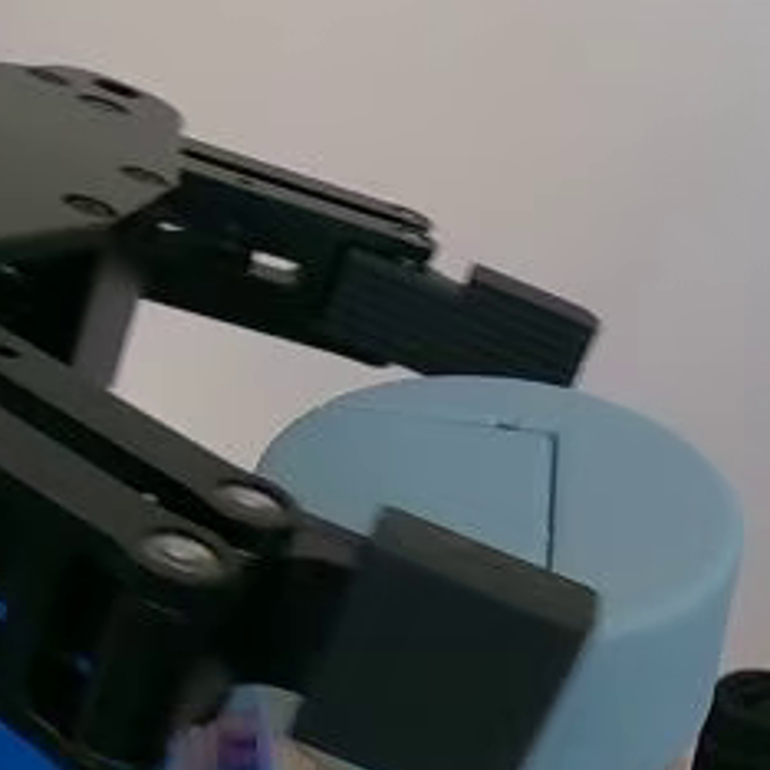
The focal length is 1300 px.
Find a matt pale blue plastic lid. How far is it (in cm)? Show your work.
Position in the image: (570, 482)
Endpoints: (425, 379), (688, 749)
Span in the image = sqrt((688 - 425)**2 + (749 - 379)**2) = 454 px
True span ~ 4.4 cm
Depth = focal length * true span / span in the image = 1300 * 4.4 / 454 = 12.6 cm
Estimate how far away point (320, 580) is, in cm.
9.4
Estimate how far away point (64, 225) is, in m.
0.116
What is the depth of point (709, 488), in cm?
12.2
